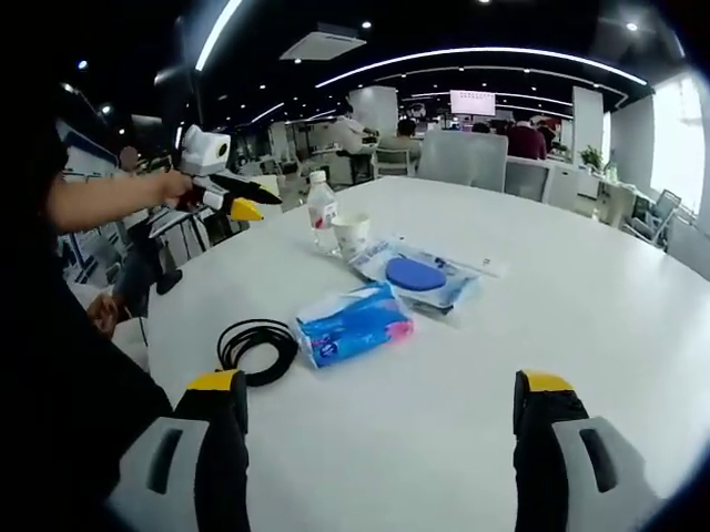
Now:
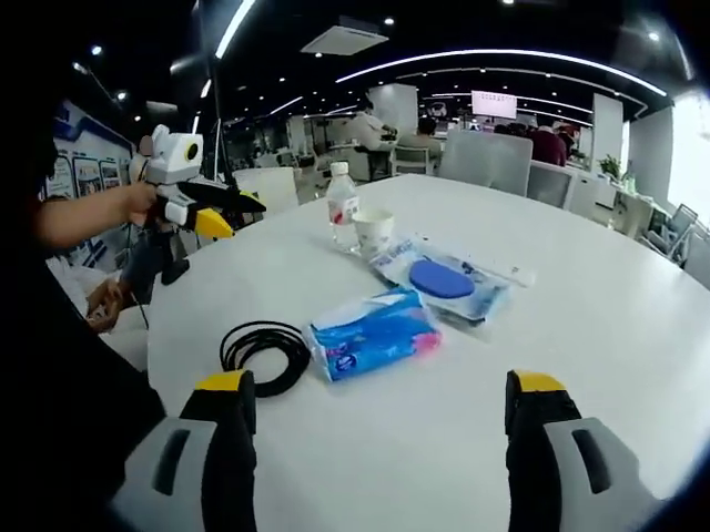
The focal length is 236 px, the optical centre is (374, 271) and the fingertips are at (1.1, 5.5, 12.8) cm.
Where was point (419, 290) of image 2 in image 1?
[393, 285]
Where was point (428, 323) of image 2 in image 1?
[401, 312]
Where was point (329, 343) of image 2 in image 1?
[313, 334]
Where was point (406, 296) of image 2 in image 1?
[380, 289]
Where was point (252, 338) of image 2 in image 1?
[245, 336]
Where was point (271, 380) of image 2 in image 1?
[263, 371]
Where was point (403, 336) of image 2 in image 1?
[378, 325]
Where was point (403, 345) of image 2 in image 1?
[378, 333]
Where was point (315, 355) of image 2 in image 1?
[302, 345]
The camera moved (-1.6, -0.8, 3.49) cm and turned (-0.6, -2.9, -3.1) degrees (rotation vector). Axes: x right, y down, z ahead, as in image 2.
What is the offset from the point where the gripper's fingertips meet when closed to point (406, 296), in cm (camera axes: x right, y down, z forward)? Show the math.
Match in image 1: (380, 289)
Lens distortion: small
Without the rotation = (380, 289) rotated by (0.6, 2.9, 3.1) degrees = (391, 287)
Parallax in x = 391 - 406 = -15 px
Pixels from centre = 391 - 374 = 17 px
Depth = (focal length × move right - pixels from centre × move ahead) / parallax = (236 × (-1.6) - 17 × 3.49) / (-15) = (-377.6 - 59.33) / (-15) = -436.93 / (-15) = 29.1 cm
Right of the camera = (x - centre x) × depth / focal length = (406 - 374) × 29.1 / 236 = 3.9 cm
Down from the camera = (y - centre y) × depth / focal length = (296 - 271) × 29.1 / 236 = 3.1 cm
From the fingertips = (right, down, depth) - fingertips = (3.9, 3.1, 29.1) - (1.1, 5.5, 12.8) = (2.8, -2.4, 16.3) cm
If I closed now, would that point be between the fingertips? no
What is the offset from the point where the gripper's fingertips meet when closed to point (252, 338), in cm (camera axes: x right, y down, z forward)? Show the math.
Match in image 1: (245, 336)
Lens distortion: noticeable, but triangulation still works here
Without the rotation = (245, 336) rotated by (0.6, 2.9, 3.1) degrees = (257, 325)
Parallax in y = 325 - 338 = -13 px
Pixels from centre = 325 - 271 = 54 px
Depth = (focal length × move down - pixels from centre × move ahead) / parallax = (236 × (-0.8) - 54 × 3.49) / (-13) = (-188.8 - 188.46) / (-13) = -377.26 / (-13) = 29.0 cm
Right of the camera ≈ -17.1 cm
Down from the camera ≈ 9.4 cm
From the fingertips = (right, down, depth) - fingertips = (-17.1, 9.4, 29.0) - (1.1, 5.5, 12.8) = (-18.2, 3.9, 16.2) cm
If I closed now, would that point be between the fingertips? no
